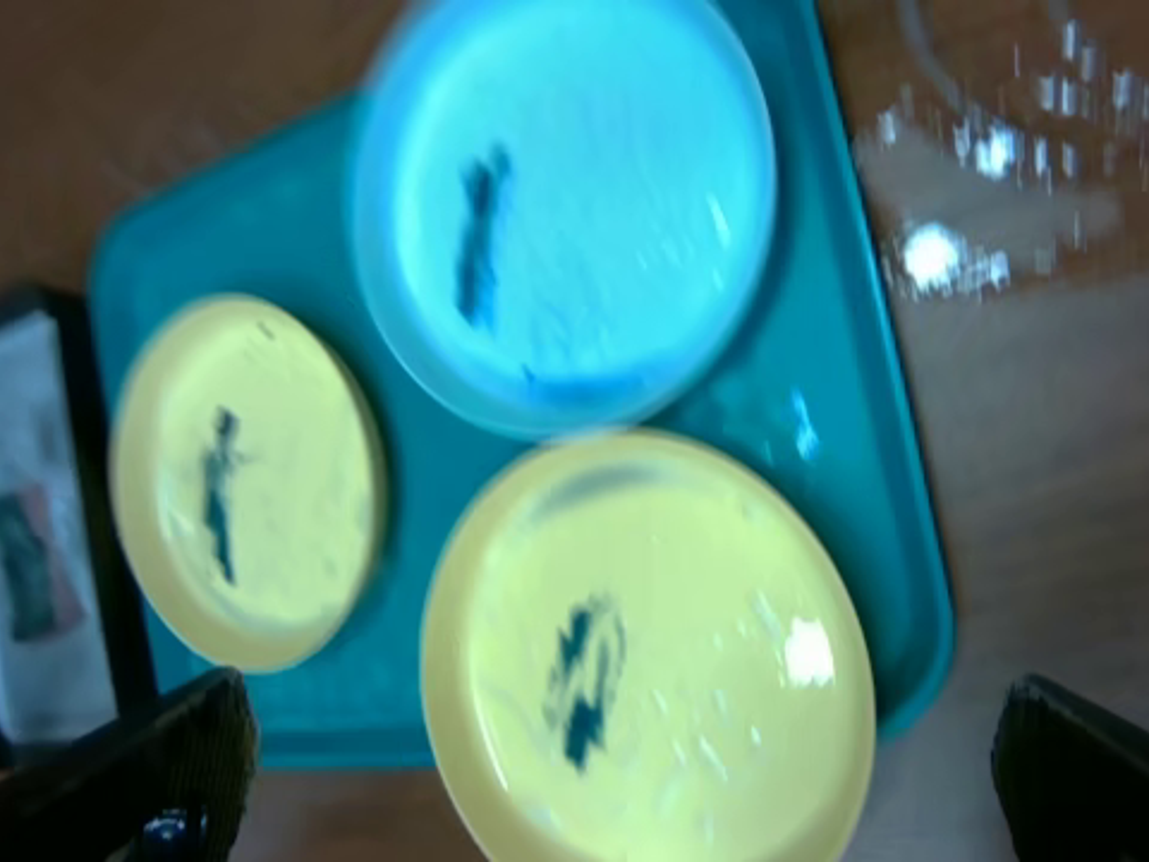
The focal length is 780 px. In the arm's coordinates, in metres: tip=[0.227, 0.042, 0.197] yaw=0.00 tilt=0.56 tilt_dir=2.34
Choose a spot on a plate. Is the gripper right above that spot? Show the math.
Plate: at (645, 671)
Going straight down, the gripper lands at: (847, 510)
Error right in the picture ≈ -0.075 m
Error up in the picture ≈ -0.067 m
Picture right, in the arm's axes = (cos(yaw), sin(yaw)) = (cos(0.00), sin(0.00)) = (1.000, 0.000)
Picture up, in the arm's axes = (-sin(yaw), cos(yaw)) = (0.000, 1.000)
Move = error right × picture right + error up × picture up = -0.075 × (1.000, 0.000) + (-0.067) × (0.000, 1.000) = (-0.075, -0.067) m
Target = tip + move = (0.227, 0.042) + (-0.075, -0.067) = (0.152, -0.025) m
Length of the move = √((-0.075)² + (-0.067)²) = 0.101 m
Lined up (within 0.02 m)? 0.101 ≥ 0.02, so no
